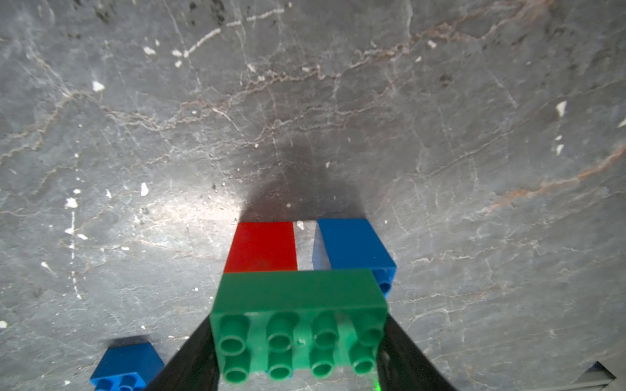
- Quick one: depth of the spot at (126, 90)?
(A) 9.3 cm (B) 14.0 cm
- A
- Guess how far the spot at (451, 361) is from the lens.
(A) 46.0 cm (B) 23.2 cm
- B
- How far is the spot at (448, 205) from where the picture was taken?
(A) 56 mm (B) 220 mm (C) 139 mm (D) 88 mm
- C
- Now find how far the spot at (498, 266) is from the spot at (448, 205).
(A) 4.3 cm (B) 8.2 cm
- B
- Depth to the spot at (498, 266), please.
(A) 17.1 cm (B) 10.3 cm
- A
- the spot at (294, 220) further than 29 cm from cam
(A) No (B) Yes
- A
